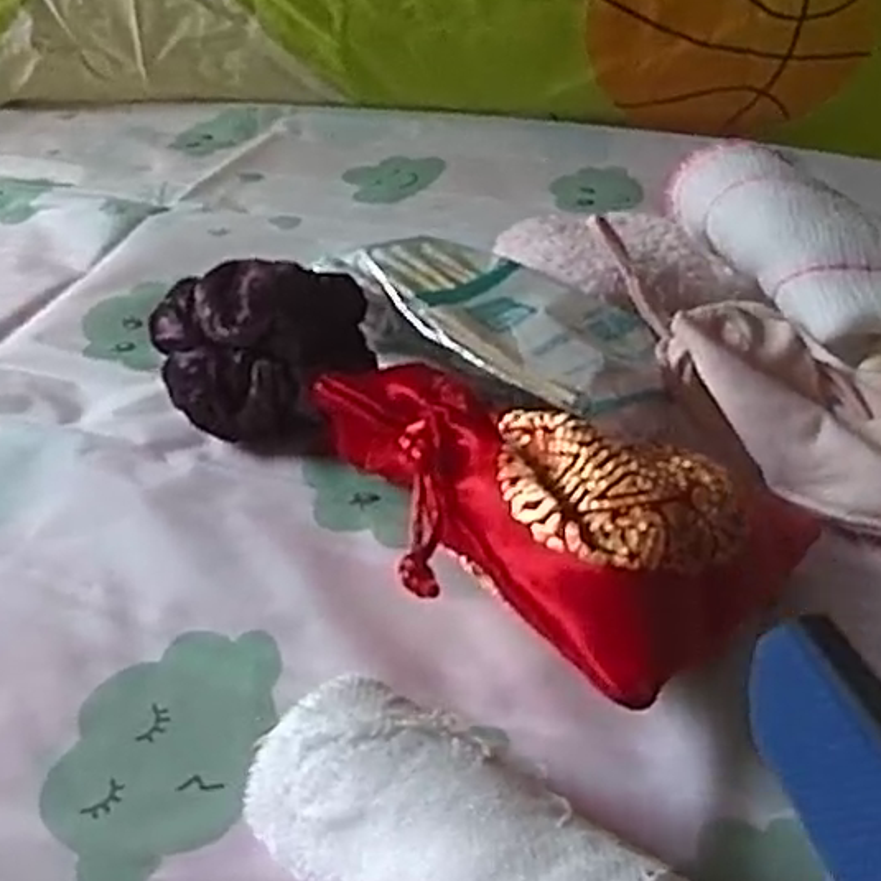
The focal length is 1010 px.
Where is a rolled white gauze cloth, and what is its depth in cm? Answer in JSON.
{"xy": [470, 860], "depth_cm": 13.7}
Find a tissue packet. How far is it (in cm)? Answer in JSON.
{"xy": [511, 316], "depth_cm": 26.9}
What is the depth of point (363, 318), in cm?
28.5
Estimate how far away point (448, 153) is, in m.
0.51
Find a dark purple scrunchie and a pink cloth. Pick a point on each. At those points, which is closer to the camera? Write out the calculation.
Dark purple scrunchie: pixel (256, 349), depth: about 27.8 cm
Pink cloth: pixel (840, 415), depth: about 22.9 cm
Compare the depths: 22.9 < 27.8
Answer: pink cloth
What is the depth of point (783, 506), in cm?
22.6
